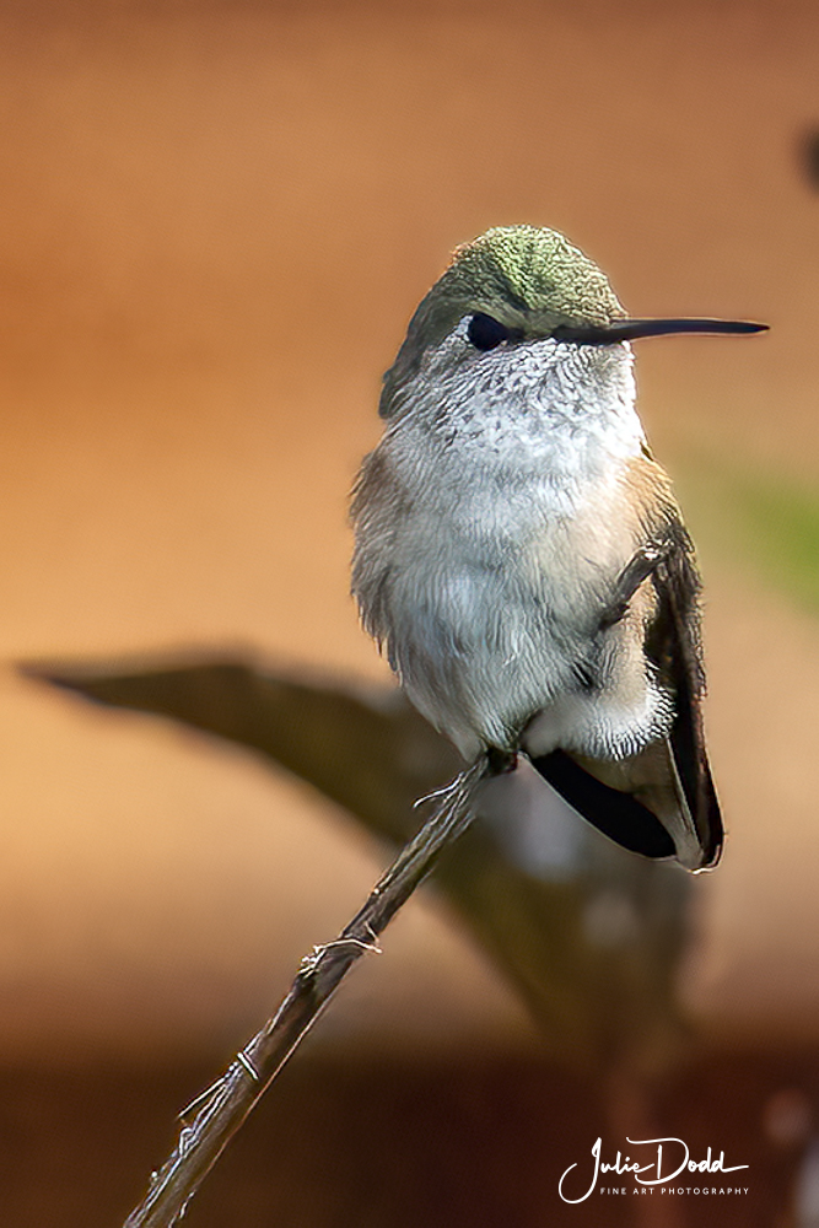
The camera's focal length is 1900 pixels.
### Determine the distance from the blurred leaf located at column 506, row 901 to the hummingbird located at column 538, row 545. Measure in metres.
0.035 metres

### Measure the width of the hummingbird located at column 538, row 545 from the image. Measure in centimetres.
2.7 centimetres

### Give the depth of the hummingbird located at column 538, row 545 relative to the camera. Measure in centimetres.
15.1 centimetres

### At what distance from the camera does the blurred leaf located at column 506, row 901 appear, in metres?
0.167 metres

